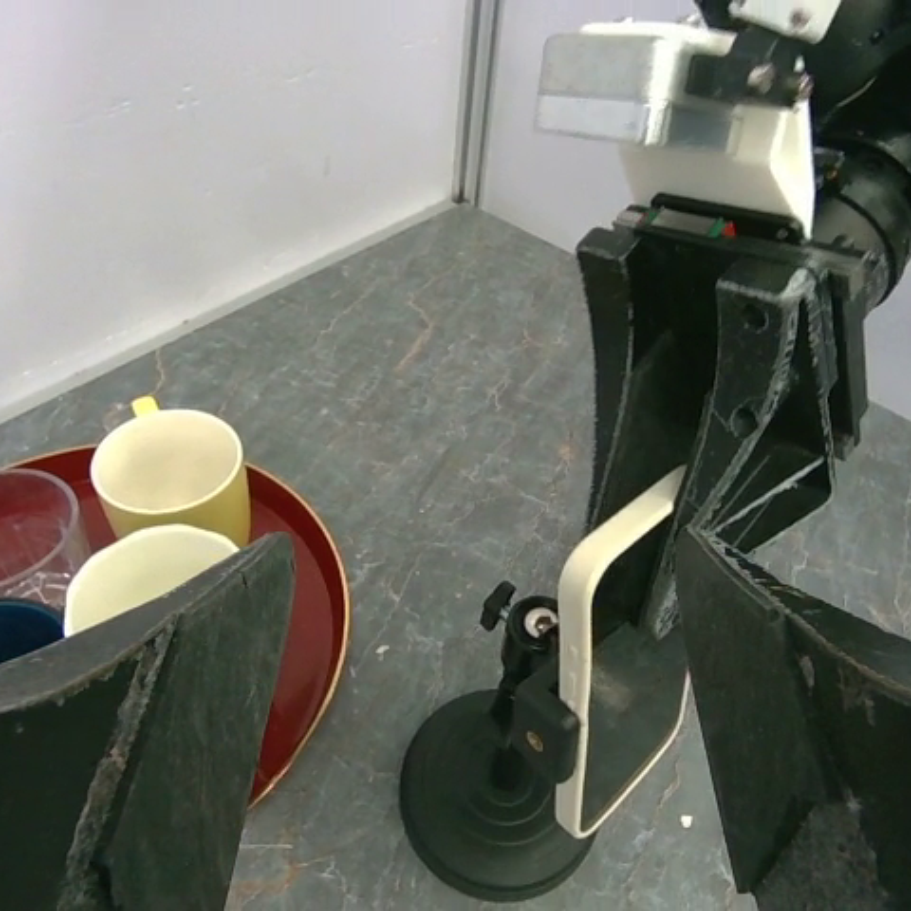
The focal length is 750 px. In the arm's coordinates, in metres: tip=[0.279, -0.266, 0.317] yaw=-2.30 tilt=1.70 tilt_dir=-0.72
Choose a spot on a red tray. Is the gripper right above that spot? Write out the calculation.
Red tray: pixel (316, 650)
Going straight down, the gripper lands: below the image
Offset right in the image ≈ -0.083 m
Offset up in the image ≈ 0.156 m
Image right, in the arm's axes = (cos(yaw), sin(yaw)) = (cos(-2.30), sin(-2.30)) = (-0.666, -0.746)
Image up, in the arm's axes = (-sin(yaw), cos(yaw)) = (0.746, -0.666)
Move = offset right × image right + offset up × image up = -0.083 × (-0.666, -0.746) + 0.156 × (0.746, -0.666) = (0.172, -0.042) m
New position = tip + move = (0.279, -0.266) + (0.172, -0.042) = (0.451, -0.308) m
Length of the move = √(0.172² + (-0.042)²) = 0.177 m
Lined up (within 0.02 m)? 0.177 ≥ 0.02, so no
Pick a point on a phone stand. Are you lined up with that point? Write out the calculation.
Phone stand: pixel (475, 796)
Going straight down, the gripper lands: below the image
Offset right in the image ≈ 0.015 m
Offset up in the image ≈ 0.067 m
Image right, in the arm's axes = (cos(yaw), sin(yaw)) = (cos(-2.30), sin(-2.30)) = (-0.666, -0.746)
Image up, in the arm's axes = (-sin(yaw), cos(yaw)) = (0.746, -0.666)
Move = offset right × image right + offset up × image up = 0.015 × (-0.666, -0.746) + 0.067 × (0.746, -0.666) = (0.040, -0.056) m
New position = tip + move = (0.279, -0.266) + (0.040, -0.056) = (0.319, -0.322) m
Length of the move = √(0.040² + (-0.056)²) = 0.069 m
Lined up (within 0.02 m)? 0.069 ≥ 0.02, so no
